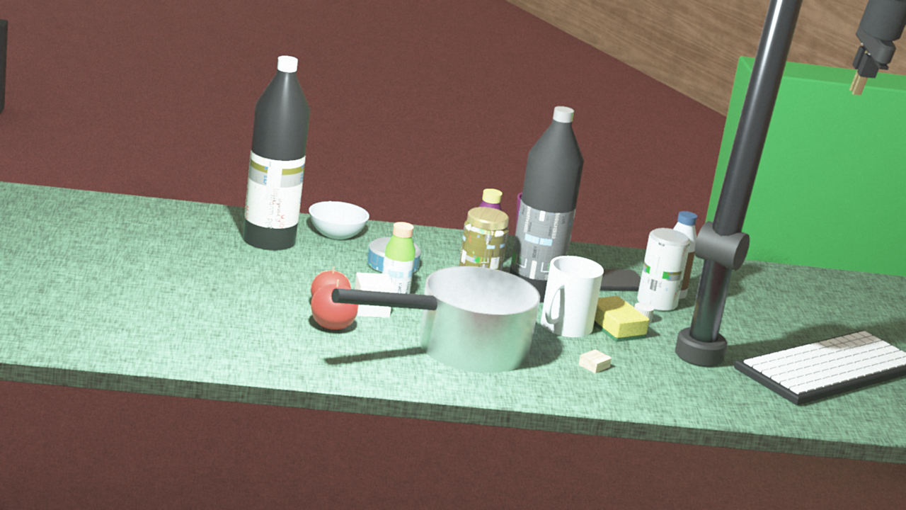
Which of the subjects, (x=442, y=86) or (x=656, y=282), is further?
(x=442, y=86)

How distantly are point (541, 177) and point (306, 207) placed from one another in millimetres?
2120

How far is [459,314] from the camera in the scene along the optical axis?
2512mm

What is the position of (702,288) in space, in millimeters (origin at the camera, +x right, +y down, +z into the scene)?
(376, 51, 2639)

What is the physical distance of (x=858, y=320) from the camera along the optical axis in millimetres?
2916

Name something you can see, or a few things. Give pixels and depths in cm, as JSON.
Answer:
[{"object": "block", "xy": [595, 361], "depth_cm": 259.2}]

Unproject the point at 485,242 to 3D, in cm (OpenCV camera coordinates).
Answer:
(5.1, -1.9, 269.7)

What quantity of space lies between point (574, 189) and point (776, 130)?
43.98 inches

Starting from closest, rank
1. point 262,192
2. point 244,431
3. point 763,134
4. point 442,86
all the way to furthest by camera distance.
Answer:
point 763,134 → point 262,192 → point 244,431 → point 442,86

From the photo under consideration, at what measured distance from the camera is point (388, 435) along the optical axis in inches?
143.82

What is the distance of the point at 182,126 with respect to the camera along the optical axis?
5252mm

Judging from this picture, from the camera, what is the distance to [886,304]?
3.00m

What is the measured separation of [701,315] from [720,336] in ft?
0.21

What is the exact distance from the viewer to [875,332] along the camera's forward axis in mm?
2879

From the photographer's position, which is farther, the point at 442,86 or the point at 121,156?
the point at 442,86

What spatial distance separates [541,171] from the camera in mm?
2724

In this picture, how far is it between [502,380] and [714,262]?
370 mm

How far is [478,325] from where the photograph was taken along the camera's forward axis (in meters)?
2.51
